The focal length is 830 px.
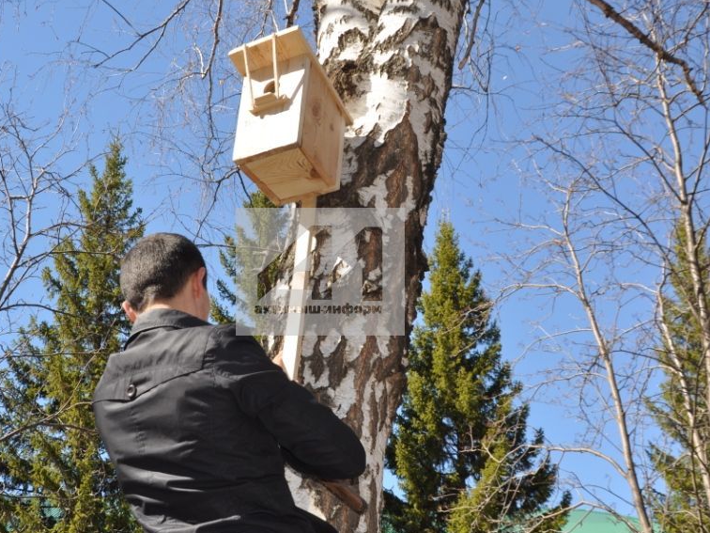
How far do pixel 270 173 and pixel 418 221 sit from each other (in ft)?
1.49

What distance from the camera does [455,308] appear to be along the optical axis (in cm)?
1508

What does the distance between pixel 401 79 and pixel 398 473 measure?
12.0m

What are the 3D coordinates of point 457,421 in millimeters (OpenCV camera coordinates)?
(1766, 2668, 14282)

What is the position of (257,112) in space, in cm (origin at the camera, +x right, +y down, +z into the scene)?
(-29, -45, 241)

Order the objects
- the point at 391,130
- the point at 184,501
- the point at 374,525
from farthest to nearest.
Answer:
the point at 391,130 > the point at 374,525 > the point at 184,501

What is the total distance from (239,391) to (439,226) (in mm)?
14623

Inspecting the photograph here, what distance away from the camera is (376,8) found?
2833 mm

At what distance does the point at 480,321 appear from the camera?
23.0 feet

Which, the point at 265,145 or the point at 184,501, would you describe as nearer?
the point at 184,501

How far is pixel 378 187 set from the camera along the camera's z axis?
2319 millimetres

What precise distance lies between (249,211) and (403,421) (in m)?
11.0

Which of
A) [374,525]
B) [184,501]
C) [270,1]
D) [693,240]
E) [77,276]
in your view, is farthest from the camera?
[77,276]

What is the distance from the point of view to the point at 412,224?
2.34m

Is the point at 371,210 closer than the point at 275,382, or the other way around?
the point at 275,382

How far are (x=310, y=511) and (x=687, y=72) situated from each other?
9.55ft

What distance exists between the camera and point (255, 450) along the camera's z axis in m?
1.61

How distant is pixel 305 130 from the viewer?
222 centimetres

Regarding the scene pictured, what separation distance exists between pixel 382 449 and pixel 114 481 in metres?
12.5

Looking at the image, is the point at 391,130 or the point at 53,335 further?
the point at 53,335

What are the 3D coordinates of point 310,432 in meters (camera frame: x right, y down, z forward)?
(-0.09, 0.32, 1.58)

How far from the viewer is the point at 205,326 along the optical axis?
1.67 m

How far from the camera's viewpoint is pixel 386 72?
2.52 meters
